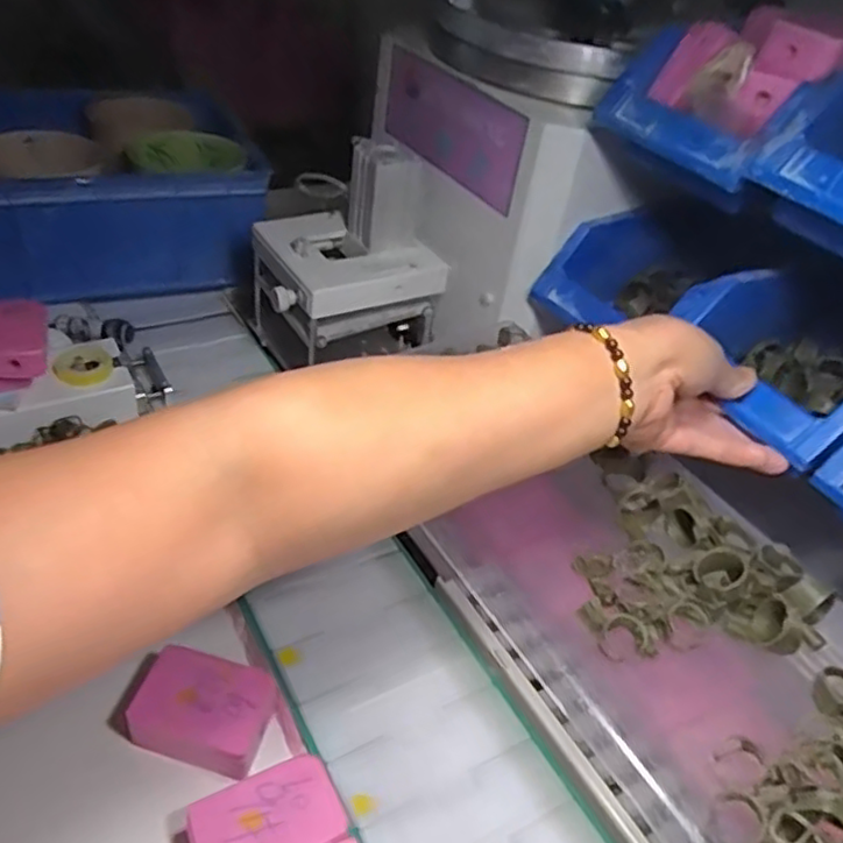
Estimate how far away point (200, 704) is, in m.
0.401
